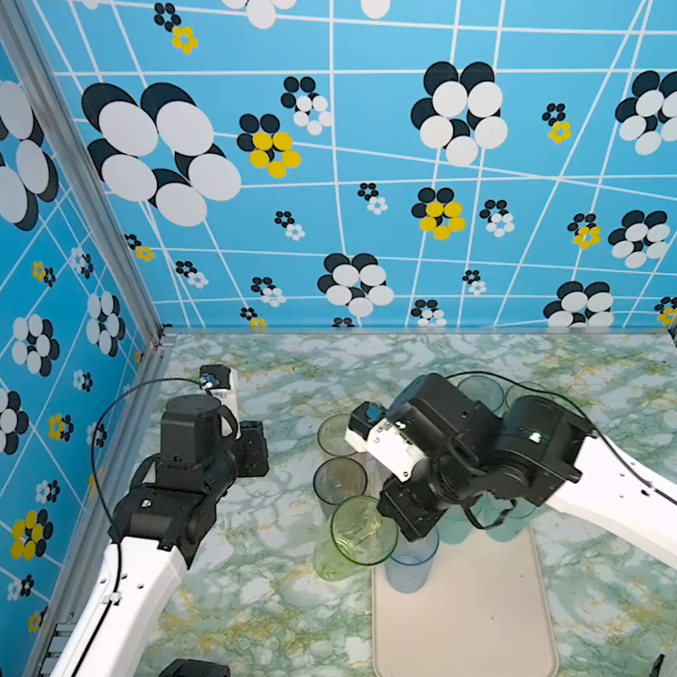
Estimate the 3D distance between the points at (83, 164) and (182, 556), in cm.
75.0
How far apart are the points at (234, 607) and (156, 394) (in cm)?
48.9
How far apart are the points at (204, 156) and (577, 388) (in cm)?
83.4
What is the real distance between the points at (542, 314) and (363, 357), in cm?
41.7
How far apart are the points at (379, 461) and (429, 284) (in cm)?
66.9
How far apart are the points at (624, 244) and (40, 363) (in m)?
1.08
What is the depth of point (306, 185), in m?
1.01
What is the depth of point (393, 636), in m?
0.82
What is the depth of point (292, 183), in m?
1.00
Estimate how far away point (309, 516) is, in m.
0.95
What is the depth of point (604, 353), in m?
1.19
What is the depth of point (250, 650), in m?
0.82
